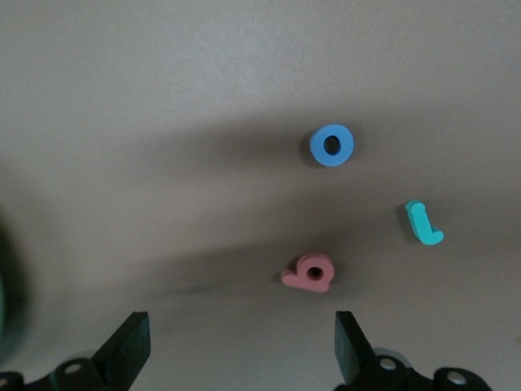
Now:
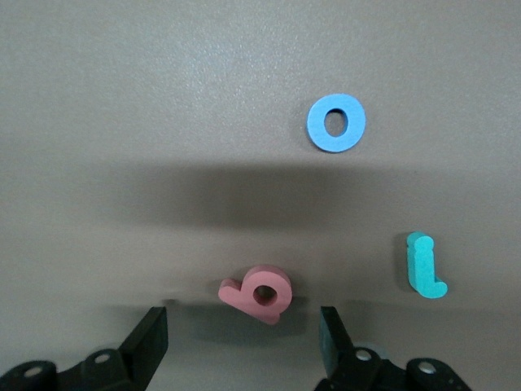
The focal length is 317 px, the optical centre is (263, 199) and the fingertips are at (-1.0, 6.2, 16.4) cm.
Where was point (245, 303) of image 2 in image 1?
[302, 283]
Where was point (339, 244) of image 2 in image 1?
[357, 224]
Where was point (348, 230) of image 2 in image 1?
[361, 213]
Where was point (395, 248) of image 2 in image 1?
[398, 216]
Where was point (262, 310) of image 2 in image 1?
[315, 284]
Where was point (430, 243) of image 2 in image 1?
[422, 207]
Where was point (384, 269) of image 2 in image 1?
[394, 232]
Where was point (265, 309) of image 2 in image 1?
[317, 282]
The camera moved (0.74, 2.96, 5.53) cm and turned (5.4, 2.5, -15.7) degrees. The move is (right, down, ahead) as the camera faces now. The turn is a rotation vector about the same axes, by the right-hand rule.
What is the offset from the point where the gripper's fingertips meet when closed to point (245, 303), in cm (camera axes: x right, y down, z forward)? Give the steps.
In image 1: (302, 283)
Lens distortion: small
Corrected for the turn = (302, 283) rotated by (-5.4, -2.5, 15.7) degrees = (260, 321)
Disparity in y = 321 - 303 = 18 px
Pixels from centre = 321 - 199 = 122 px
Depth = (focal length * move down - pixels from centre * move ahead) / disparity = (317 * 2.96 - 122 * 5.53) / 18 = (938.32 - 674.66) / 18 = 263.66 / 18 = 14.6 cm
Right of the camera = (x - centre x) * depth / focal length = (245 - 263) * 14.6 / 317 = -0.8 cm
Down from the camera = (y - centre y) * depth / focal length = (303 - 199) * 14.6 / 317 = 4.8 cm
From the fingertips = (right, down, depth) - fingertips = (-0.8, 4.8, 14.6) - (-1.0, 6.2, 16.4) = (0.2, -1.4, -1.8) cm
Between the fingers? maybe
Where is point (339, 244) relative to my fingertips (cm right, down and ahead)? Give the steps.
In image 1: (357, 224)
Lens distortion: small
Corrected for the turn = (357, 224) rotated by (-5.4, -2.5, 15.7) degrees = (329, 276)
Disparity in y = 276 - 244 = 32 px
Pixels from centre = 276 - 199 = 77 px
Depth = (focal length * move down - pixels from centre * move ahead) / disparity = (317 * 2.96 - 77 * 5.53) / 32 = (938.32 - 425.81) / 32 = 512.51 / 32 = 16.0 cm
Right of the camera = (x - centre x) * depth / focal length = (339 - 263) * 16.0 / 317 = 3.8 cm
Down from the camera = (y - centre y) * depth / focal length = (244 - 199) * 16.0 / 317 = 2.3 cm
From the fingertips = (right, down, depth) - fingertips = (3.8, 2.3, 16.0) - (-1.0, 6.2, 16.4) = (4.8, -3.9, -0.4) cm
Between the fingers? no
